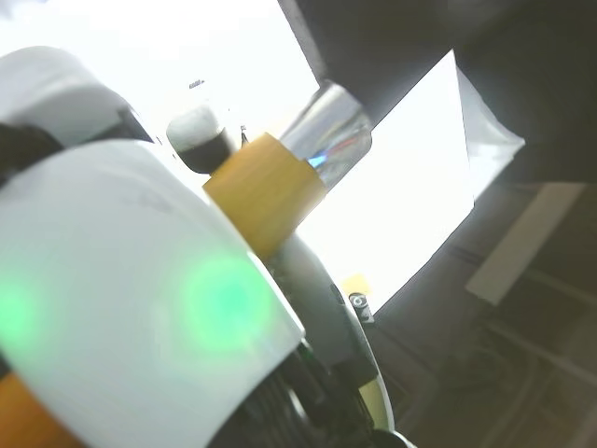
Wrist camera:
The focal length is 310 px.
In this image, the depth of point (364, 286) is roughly 33.3cm.
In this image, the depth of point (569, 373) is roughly 175.6cm.
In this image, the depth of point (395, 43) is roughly 40.3cm.
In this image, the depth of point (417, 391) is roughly 202.3cm.
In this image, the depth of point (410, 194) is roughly 56.1cm.
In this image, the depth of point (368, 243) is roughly 56.1cm.
